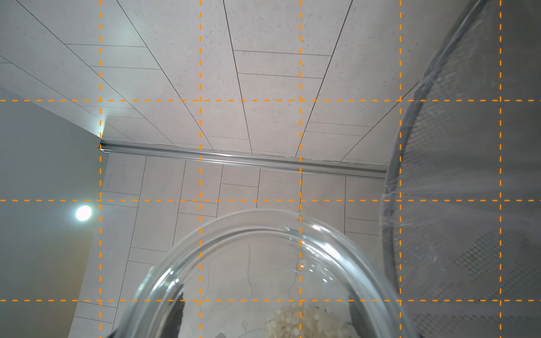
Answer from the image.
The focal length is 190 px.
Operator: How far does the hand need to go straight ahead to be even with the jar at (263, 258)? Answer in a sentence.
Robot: The axial distance from the jaws to the jar at (263, 258) is 1.2 centimeters.
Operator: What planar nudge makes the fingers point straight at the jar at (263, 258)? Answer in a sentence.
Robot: To center the jar at (263, 258) on the tool axis, the gripper moves 0.0 centimeters to the right and 0.6 centimeters up.
